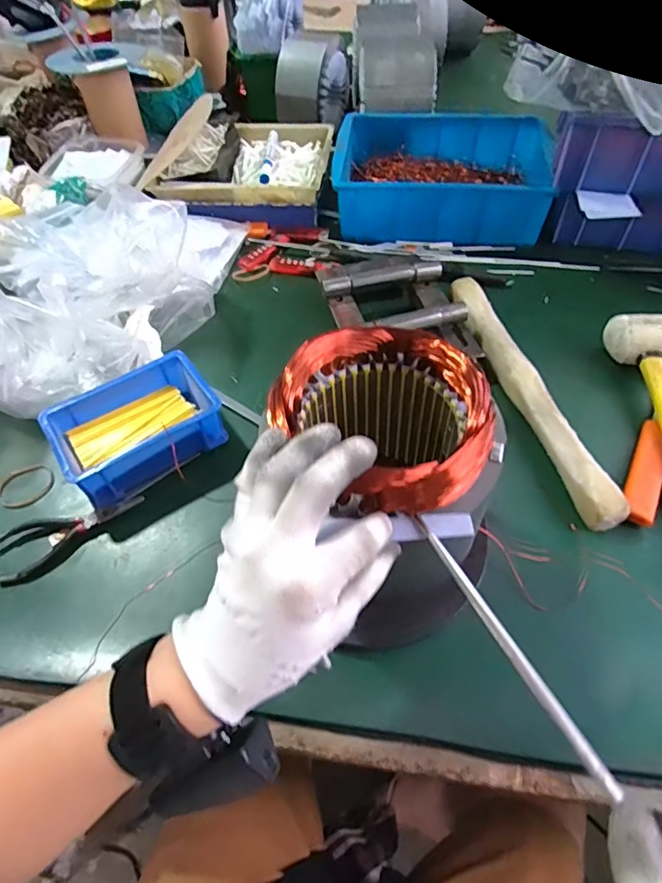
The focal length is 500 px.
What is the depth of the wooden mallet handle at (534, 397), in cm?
50.9
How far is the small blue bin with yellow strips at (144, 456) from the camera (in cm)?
48.1
